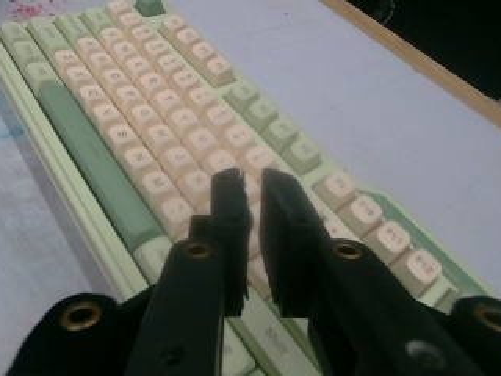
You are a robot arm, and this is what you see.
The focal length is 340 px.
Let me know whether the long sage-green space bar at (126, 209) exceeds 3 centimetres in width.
no
